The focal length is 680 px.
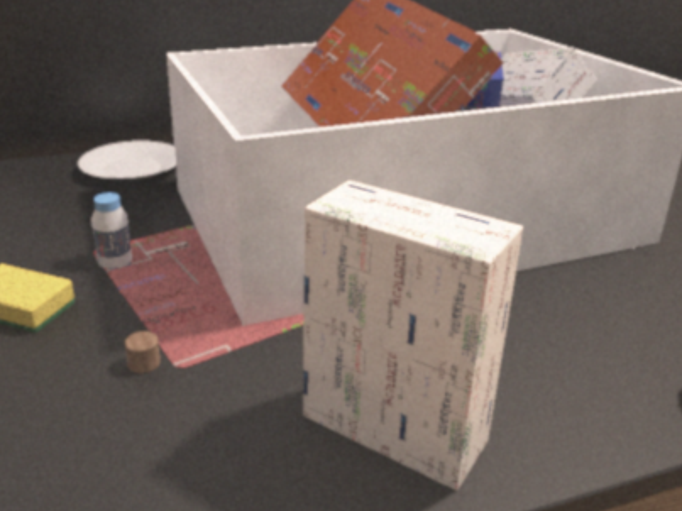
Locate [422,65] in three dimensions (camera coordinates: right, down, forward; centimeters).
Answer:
(9.9, -23.2, 82.1)

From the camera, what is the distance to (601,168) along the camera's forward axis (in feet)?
2.839

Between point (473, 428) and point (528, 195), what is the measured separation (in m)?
0.370

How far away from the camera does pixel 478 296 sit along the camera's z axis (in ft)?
1.594

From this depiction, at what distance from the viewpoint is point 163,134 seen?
4.353 feet

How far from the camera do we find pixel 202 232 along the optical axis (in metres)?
0.930

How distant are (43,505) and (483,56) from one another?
2.100 ft

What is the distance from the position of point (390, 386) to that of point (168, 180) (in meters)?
0.686

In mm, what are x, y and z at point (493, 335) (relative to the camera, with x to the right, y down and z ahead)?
(117, 62, 535)

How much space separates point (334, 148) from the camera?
0.704 m

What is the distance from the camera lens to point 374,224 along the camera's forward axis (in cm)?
51.6

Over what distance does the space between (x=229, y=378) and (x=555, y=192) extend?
0.461 meters

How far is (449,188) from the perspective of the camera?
78.7 centimetres

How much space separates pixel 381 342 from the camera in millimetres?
553
